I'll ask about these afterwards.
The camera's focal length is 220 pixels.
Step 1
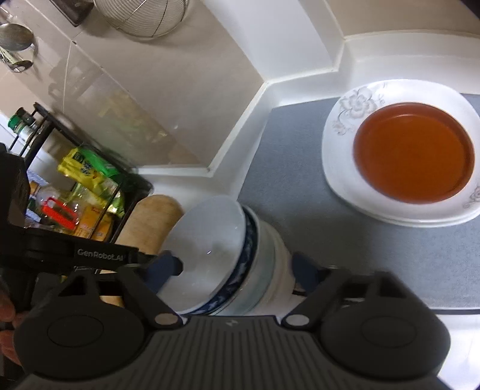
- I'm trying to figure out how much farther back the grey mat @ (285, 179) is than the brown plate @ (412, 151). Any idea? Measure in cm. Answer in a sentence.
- The additional distance from the camera to the grey mat @ (285, 179), beyond the brown plate @ (412, 151), is 11.2 cm.
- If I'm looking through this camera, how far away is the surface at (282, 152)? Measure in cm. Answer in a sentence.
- Measured from the camera, the surface at (282, 152) is 33.1 cm away.
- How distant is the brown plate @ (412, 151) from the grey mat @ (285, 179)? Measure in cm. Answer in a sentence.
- Between the grey mat @ (285, 179) and the brown plate @ (412, 151), the distance is 17.9 cm.
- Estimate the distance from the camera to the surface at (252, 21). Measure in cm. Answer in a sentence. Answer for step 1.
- The surface at (252, 21) lies at roughly 28.2 cm from the camera.
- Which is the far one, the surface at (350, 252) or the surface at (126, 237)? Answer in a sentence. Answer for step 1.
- Out of the surface at (350, 252) and the surface at (126, 237), the one further from the camera is the surface at (126, 237).
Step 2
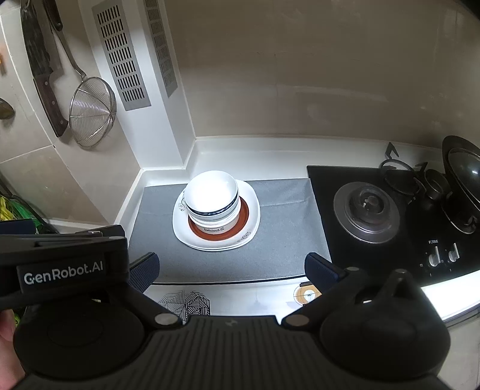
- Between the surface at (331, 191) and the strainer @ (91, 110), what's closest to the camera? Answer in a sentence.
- Comparing how far the surface at (331, 191) and the strainer @ (91, 110) are from the camera, the nearer is the strainer @ (91, 110).
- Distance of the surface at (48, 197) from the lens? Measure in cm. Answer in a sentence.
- The photo places the surface at (48, 197) at a depth of 45.8 cm.
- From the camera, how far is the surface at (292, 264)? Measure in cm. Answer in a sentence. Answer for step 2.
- The depth of the surface at (292, 264) is 47.6 cm.
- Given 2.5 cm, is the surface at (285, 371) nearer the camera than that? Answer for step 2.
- No.
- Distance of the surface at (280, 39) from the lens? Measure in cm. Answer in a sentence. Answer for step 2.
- The camera is separated from the surface at (280, 39) by 45.7 cm.
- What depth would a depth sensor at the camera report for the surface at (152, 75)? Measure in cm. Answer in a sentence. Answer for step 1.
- The photo places the surface at (152, 75) at a depth of 24.7 cm.
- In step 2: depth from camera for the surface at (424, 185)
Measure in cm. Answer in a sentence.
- Seen from the camera, the surface at (424, 185) lies at a depth of 52.0 cm.
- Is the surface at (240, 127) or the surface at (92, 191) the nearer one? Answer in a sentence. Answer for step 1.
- Between the surface at (240, 127) and the surface at (92, 191), the one closer to the camera is the surface at (240, 127).
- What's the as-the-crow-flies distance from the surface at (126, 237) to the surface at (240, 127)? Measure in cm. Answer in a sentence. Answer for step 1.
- The distance of the surface at (126, 237) from the surface at (240, 127) is about 36.3 cm.
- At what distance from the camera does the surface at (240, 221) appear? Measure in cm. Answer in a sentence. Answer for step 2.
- The distance from the camera to the surface at (240, 221) is 52.7 cm.
